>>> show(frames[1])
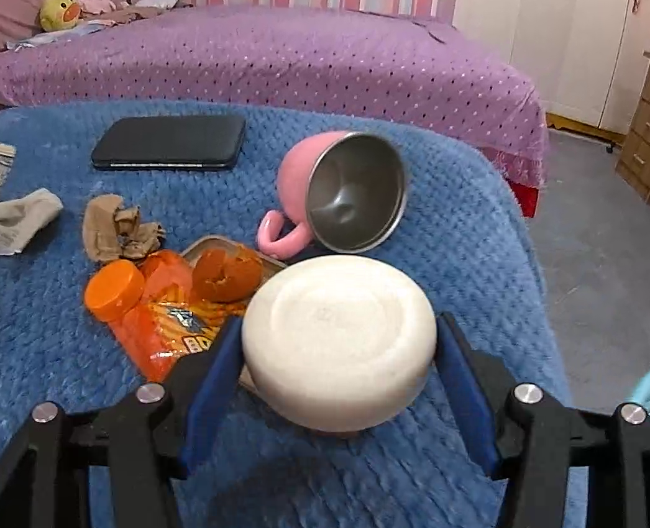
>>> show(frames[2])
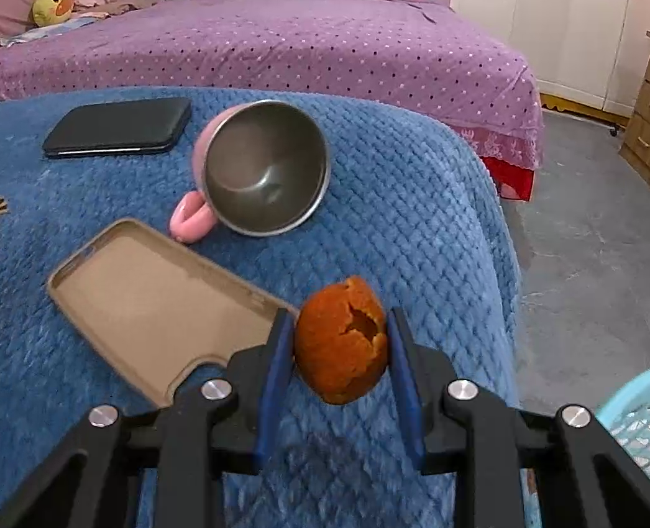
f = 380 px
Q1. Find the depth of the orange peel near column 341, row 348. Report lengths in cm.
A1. Estimated at 10 cm.

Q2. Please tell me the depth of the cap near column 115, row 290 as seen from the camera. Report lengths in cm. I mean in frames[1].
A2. Depth: 19 cm.

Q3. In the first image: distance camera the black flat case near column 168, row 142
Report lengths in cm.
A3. The depth is 33 cm.

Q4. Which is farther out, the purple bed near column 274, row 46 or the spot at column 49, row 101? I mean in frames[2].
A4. The purple bed near column 274, row 46, it's more distant.

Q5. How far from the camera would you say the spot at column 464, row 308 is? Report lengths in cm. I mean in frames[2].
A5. 19 cm.

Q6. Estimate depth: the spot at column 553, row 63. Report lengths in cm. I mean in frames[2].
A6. The depth is 181 cm.

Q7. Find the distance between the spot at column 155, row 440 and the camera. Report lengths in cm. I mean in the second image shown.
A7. I'd say 7 cm.

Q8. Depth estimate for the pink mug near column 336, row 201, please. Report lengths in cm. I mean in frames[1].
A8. I'd estimate 29 cm.

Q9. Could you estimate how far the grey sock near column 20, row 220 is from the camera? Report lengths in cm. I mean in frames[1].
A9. The depth is 23 cm.

